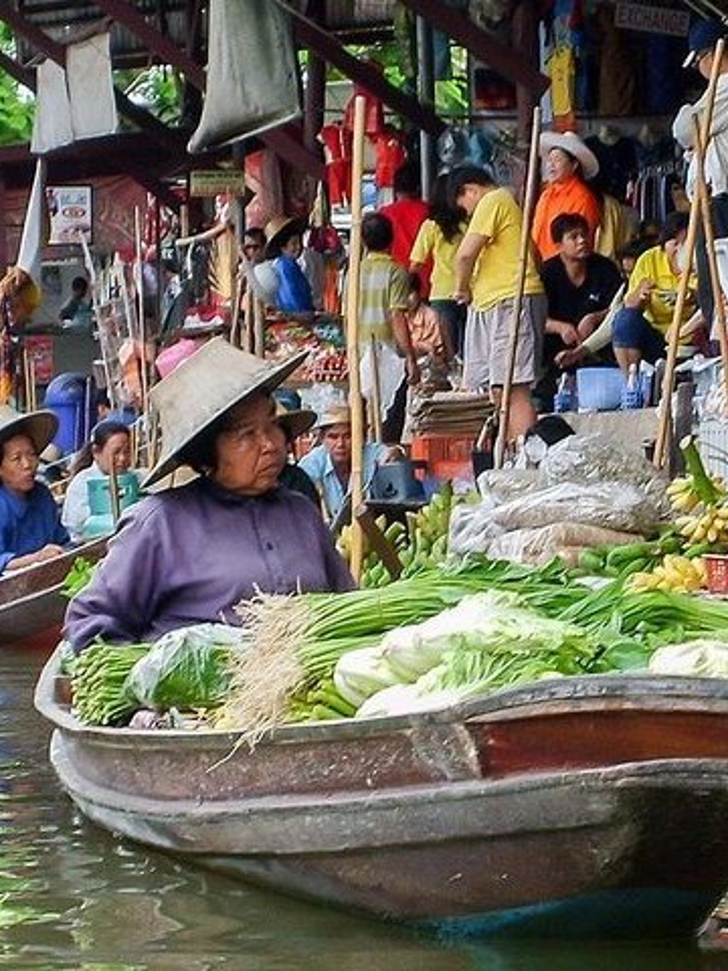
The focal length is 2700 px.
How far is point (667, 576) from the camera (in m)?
8.414
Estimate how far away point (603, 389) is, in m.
12.547
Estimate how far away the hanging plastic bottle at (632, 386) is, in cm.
1228.9
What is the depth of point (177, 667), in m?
6.691
